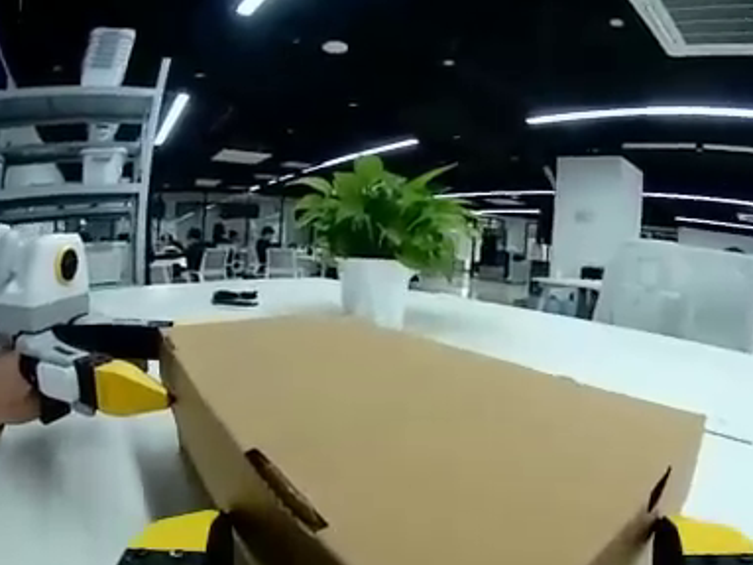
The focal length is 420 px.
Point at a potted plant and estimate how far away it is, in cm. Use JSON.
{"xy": [376, 219], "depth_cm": 74.8}
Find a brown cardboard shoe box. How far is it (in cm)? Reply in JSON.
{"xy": [441, 504], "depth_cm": 8.7}
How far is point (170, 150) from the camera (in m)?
4.613
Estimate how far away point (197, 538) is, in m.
0.082
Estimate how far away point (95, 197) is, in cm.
163.4
